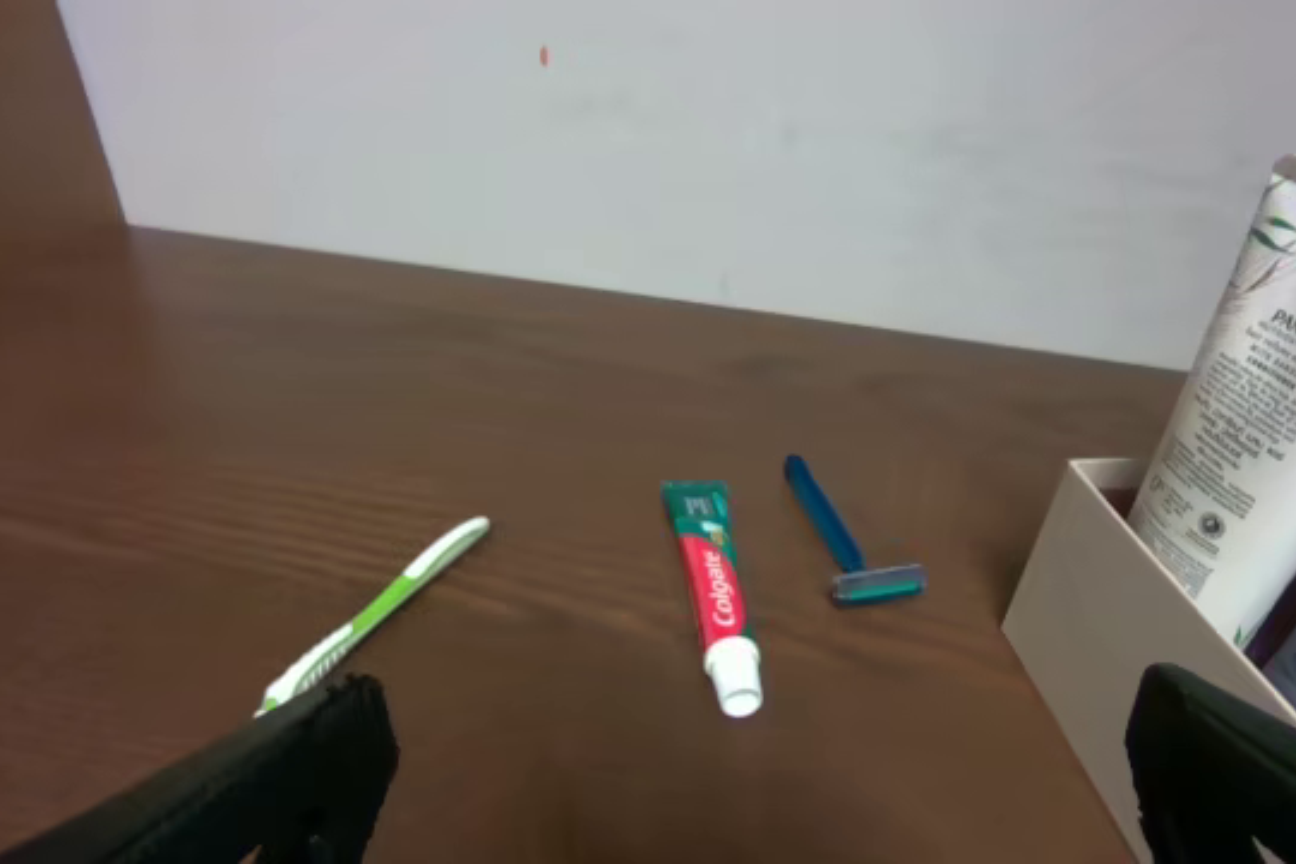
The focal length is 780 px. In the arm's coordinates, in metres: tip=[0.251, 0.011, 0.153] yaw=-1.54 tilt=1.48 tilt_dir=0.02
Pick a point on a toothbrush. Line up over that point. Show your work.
Toothbrush: pixel (378, 618)
Where the gripper would land: below the image
Offset right in the image ≈ -0.127 m
Offset up in the image ≈ 0.162 m
Image right, in the arm's axes = (cos(yaw), sin(yaw)) = (cos(-1.54), sin(-1.54)) = (0.031, -1.000)
Image up, in the arm's axes = (-sin(yaw), cos(yaw)) = (1.000, 0.031)
Move = offset right × image right + offset up × image up = -0.127 × (0.031, -1.000) + 0.162 × (1.000, 0.031) = (0.158, 0.132) m
Target = tip + move = (0.251, 0.011) + (0.158, 0.132) = (0.409, 0.143) m
Distance to move = √(0.158² + 0.132²) = 0.206 m
Lined up before the move (within 0.02 m)? 0.206 ≥ 0.02, so no
